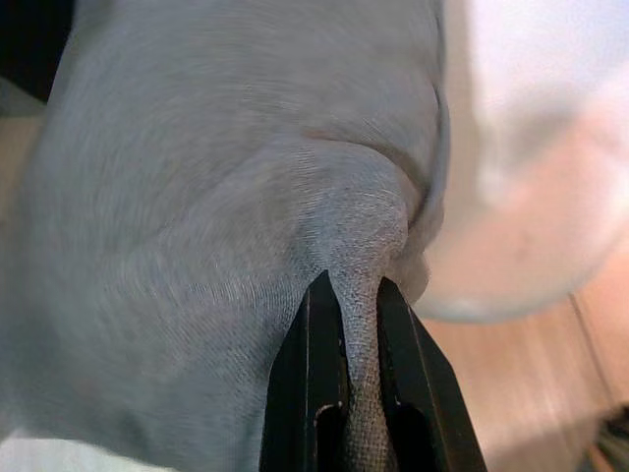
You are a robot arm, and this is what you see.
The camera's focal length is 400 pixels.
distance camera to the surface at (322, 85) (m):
0.15
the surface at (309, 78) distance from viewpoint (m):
0.15
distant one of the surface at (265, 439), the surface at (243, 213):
surface at (243, 213)
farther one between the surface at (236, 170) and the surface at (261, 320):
surface at (236, 170)
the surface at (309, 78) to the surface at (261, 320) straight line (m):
0.09
